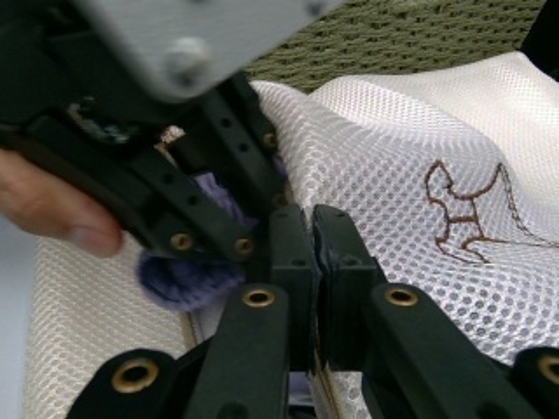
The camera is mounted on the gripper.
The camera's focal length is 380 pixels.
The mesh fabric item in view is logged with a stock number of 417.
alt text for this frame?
Black gripper jaws close together over a white mesh bag, with a hand at the left edge.

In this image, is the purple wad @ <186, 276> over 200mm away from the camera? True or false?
False.

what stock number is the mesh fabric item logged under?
Stock number 417

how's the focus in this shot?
It's a bit soft overall, and the gray part at the top is clearly blurred.

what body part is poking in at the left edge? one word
Finger

